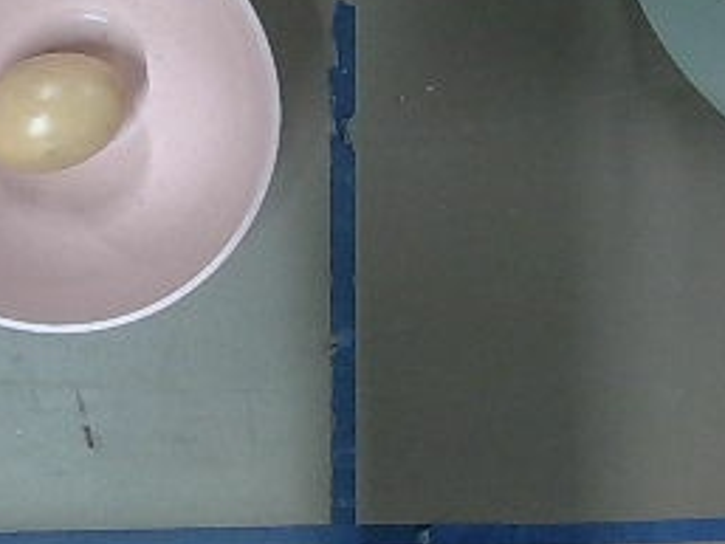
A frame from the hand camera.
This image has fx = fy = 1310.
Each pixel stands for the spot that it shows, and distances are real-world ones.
Next, the distance between point (495,280) and point (196,164). Roughly is fine. Reply in plain English. The estimated distance from point (196,164) to point (495,280) is 5 inches.
Next, the distance between point (215,26) and point (317,232). Roughly is fine. Reply in plain English. The estimated distance from point (317,232) to point (215,26) is 4 inches.
Next, the distance between point (238,489) and point (475,238). Roughly is fine. Reply in plain English. The estimated distance from point (475,238) to point (238,489) is 5 inches.
